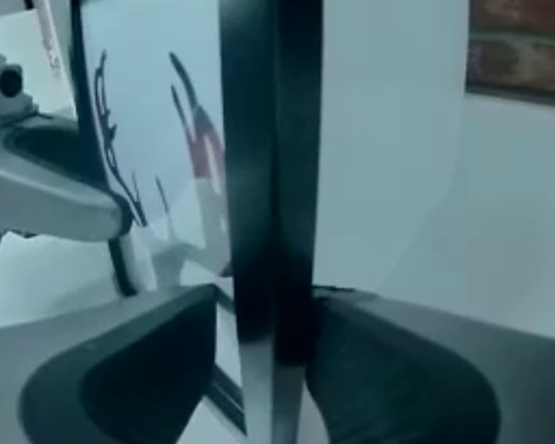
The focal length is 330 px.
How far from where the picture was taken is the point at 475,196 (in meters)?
0.266

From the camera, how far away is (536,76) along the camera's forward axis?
256 mm

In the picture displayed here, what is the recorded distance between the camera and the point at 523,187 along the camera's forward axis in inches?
9.73

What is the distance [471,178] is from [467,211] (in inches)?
1.72

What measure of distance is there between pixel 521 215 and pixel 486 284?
0.085 metres

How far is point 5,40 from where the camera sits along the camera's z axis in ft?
3.211

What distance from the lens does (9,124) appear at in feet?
0.494

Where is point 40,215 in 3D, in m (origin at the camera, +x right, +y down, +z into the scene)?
(-0.106, 0.002, 0.129)

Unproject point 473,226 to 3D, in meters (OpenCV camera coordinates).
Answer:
(0.151, 0.009, 0.238)

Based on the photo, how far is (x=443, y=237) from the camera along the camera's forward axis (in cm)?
23.5

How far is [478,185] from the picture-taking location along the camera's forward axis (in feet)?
0.897

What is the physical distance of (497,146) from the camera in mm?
247

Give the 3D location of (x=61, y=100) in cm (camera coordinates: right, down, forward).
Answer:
(-63.9, -32.6, 79.6)

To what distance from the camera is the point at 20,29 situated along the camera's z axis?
0.993 meters
